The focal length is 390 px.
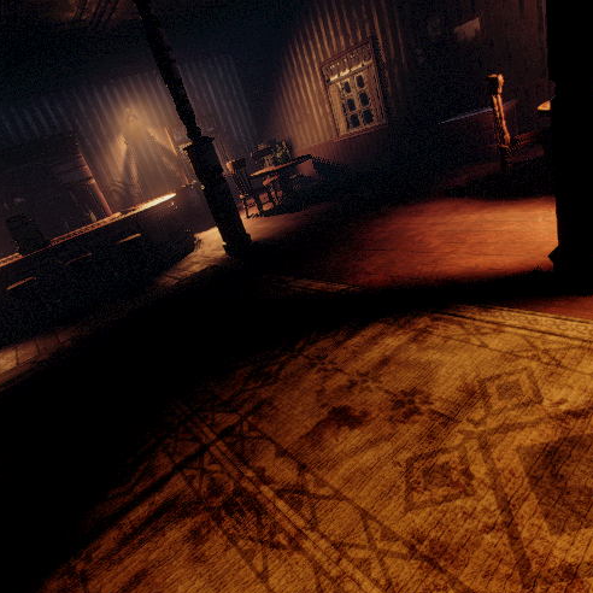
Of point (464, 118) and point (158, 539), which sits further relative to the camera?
point (464, 118)

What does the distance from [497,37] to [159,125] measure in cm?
748

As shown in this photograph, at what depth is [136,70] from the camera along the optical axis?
911 cm

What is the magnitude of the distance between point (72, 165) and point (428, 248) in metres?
8.04

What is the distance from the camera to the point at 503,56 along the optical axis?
6.09 m

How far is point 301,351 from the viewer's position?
264 centimetres

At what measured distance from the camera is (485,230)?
3.65 m

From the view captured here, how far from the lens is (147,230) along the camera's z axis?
23.3 ft

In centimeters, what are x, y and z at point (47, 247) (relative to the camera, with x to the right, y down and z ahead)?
(-401, -78, 606)

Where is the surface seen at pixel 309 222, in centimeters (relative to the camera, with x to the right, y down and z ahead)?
(19, -119, 623)

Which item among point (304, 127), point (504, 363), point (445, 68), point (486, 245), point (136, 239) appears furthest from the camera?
point (304, 127)

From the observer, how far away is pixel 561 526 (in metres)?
1.25

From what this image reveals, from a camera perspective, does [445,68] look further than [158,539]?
Yes

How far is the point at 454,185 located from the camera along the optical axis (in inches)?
214

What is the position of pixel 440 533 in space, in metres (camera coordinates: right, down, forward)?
(0.49, 0.81, 1.33)

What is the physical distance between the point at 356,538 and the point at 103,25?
8255 mm

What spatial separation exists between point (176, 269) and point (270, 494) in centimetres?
510

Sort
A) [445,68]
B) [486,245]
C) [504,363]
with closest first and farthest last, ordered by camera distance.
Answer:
1. [504,363]
2. [486,245]
3. [445,68]

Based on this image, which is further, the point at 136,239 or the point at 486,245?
the point at 136,239

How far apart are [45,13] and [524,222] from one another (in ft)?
22.4

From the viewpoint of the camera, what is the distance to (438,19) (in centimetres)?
648

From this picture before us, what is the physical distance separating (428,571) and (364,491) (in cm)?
36

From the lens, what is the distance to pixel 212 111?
10485mm
